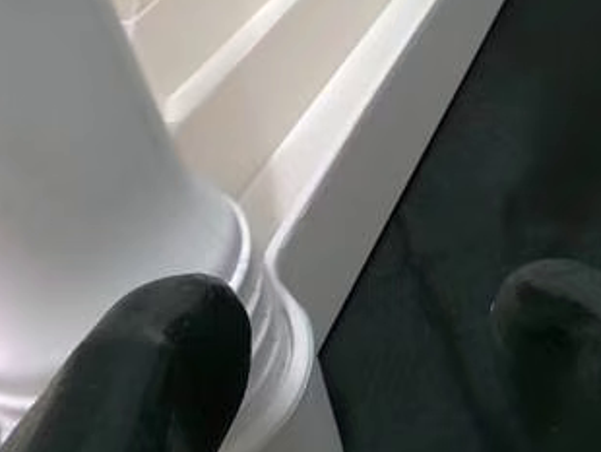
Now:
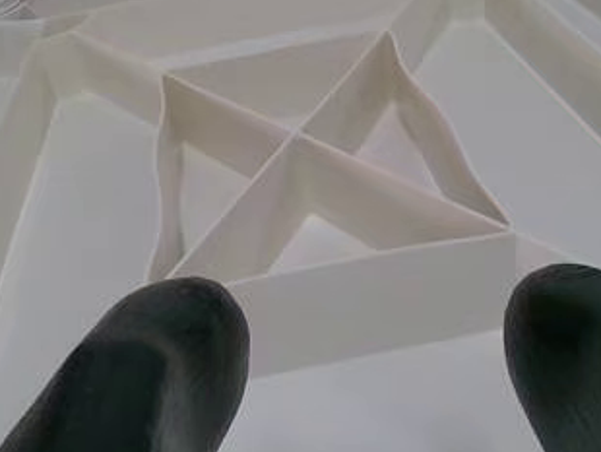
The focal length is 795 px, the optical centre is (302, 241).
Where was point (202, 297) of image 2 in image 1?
on the gripper
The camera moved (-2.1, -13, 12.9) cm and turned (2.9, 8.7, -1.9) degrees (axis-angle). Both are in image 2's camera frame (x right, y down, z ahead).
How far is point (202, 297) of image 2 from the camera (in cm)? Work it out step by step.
Same point in image 1: it moves with the camera, so can't triangulate
Depth ≈ 9.5 cm
